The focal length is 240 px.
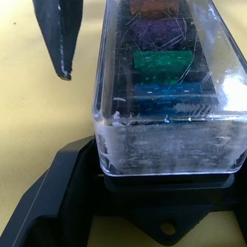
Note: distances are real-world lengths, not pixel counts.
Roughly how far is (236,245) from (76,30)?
3.76 inches

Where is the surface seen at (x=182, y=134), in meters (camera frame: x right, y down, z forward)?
(0.017, 0.003, 0.069)

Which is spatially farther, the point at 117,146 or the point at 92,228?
the point at 92,228

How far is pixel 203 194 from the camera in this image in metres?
0.072

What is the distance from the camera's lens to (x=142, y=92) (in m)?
0.062

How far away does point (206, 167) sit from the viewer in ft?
0.213

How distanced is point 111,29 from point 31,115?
6.2 centimetres

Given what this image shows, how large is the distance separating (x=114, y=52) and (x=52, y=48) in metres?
0.019

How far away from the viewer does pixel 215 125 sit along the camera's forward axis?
0.066m

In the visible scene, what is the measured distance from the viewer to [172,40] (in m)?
0.080

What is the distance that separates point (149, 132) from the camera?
6.9 cm

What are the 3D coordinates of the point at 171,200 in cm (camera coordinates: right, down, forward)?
(1.5, 2.4, 7.4)

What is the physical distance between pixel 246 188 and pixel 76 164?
0.052 meters

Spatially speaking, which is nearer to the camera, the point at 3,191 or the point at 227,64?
the point at 227,64

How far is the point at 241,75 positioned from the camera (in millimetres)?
62

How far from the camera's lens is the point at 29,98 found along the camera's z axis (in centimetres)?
12.6

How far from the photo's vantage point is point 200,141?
0.199 ft

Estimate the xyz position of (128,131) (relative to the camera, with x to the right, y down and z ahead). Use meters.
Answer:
(0.001, 0.002, 0.063)

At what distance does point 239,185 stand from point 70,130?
7.4 cm

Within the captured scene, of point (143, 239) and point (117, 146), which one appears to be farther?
point (143, 239)
